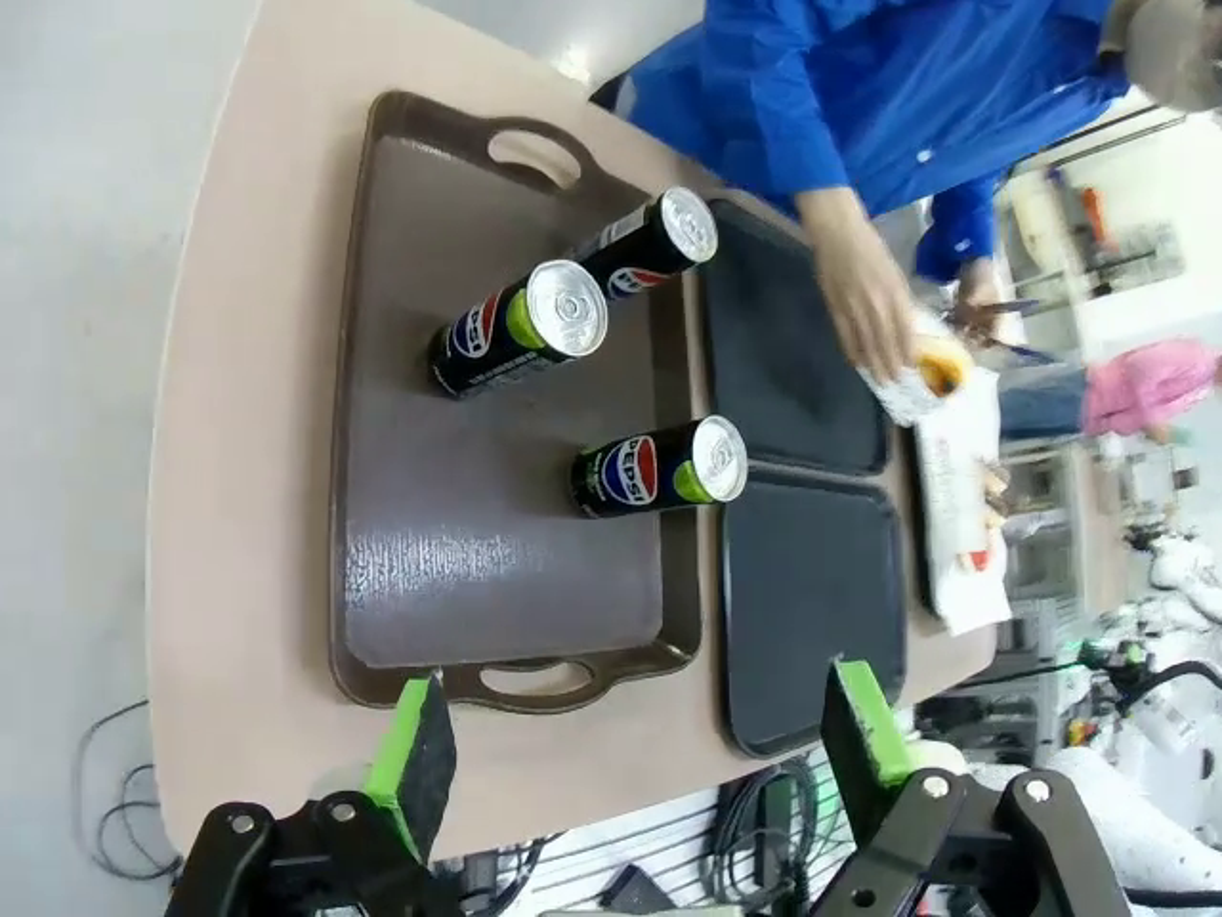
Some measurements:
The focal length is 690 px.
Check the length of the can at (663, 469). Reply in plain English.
The estimate for the length of the can at (663, 469) is 4.7 inches.

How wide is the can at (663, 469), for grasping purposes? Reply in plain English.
For the can at (663, 469), the width is 1.9 inches.

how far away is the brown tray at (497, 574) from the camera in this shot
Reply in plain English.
From the lens, the brown tray at (497, 574) is about 17.0 inches away.

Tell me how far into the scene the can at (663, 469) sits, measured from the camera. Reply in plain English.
The can at (663, 469) appears at a camera distance of 16.1 inches.

